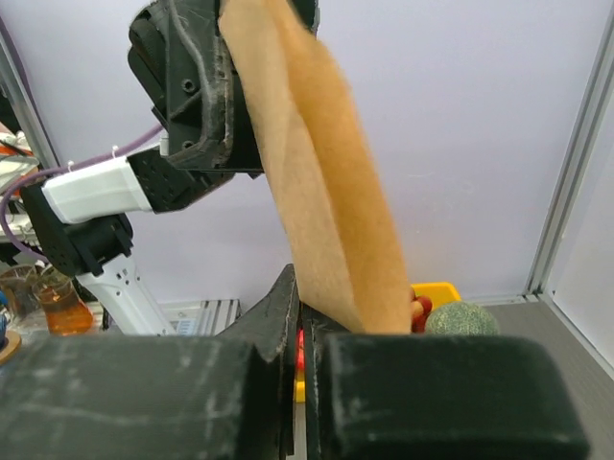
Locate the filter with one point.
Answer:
(326, 191)

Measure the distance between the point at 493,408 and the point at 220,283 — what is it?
2.919 feet

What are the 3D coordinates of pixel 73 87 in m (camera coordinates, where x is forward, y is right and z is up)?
(0.654, -0.414, 0.250)

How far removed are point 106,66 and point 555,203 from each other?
0.923 m

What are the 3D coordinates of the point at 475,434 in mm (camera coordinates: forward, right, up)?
(29, 13, -16)

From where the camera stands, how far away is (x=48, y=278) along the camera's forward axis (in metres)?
0.804

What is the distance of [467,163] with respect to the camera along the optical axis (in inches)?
29.72

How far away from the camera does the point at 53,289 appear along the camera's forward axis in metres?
0.793

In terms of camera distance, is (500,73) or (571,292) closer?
(500,73)

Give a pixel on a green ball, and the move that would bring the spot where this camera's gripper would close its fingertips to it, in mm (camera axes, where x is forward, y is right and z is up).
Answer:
[461, 318], offset (453, 250, -126)

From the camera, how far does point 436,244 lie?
85.0 cm

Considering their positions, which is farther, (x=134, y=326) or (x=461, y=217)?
(x=461, y=217)

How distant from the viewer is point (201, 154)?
0.190 m

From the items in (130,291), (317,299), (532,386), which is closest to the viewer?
(532,386)

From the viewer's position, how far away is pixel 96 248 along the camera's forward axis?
1.534ft

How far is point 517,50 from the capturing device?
650 millimetres

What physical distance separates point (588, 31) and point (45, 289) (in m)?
1.153

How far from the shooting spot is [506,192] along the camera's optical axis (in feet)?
2.594

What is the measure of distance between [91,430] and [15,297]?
1.056 metres
